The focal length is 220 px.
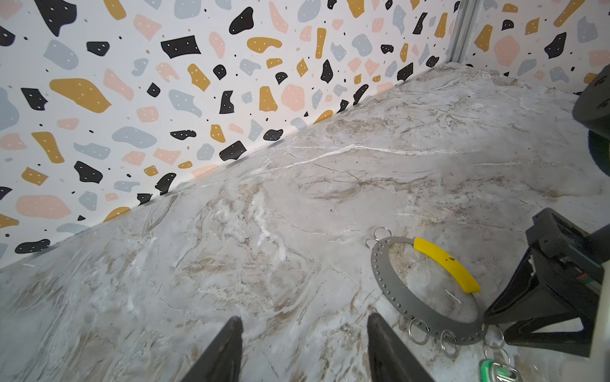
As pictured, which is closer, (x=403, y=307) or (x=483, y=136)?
(x=403, y=307)

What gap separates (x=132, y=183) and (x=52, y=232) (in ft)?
0.530

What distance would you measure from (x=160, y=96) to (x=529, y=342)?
0.557 meters

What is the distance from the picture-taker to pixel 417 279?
26.2cm

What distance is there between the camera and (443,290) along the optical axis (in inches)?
9.81

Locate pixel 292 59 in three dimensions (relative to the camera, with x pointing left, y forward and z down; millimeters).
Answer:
(25, 464, -248)

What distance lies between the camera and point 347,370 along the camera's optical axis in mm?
213

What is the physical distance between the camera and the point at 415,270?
26.8 cm

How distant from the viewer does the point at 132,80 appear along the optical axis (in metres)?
0.359

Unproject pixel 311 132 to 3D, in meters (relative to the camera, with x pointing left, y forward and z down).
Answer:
(-0.014, 0.507, -0.120)

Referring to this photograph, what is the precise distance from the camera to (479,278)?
0.827 feet

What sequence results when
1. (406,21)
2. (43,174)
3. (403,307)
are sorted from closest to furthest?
1. (403,307)
2. (43,174)
3. (406,21)

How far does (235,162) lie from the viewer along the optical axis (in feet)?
1.661

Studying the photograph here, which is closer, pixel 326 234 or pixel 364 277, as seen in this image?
pixel 364 277

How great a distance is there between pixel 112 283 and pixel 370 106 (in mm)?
589

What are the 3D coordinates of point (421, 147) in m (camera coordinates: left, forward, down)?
(-0.216, 0.416, -0.075)

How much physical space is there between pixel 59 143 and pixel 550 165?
76.3 centimetres

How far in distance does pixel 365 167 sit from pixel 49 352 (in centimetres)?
51.4

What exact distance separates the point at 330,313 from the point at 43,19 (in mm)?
492

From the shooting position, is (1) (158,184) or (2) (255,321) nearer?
(2) (255,321)

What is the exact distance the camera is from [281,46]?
17.39 inches

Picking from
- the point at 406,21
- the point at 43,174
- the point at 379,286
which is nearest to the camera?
the point at 379,286

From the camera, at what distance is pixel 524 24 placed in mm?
524
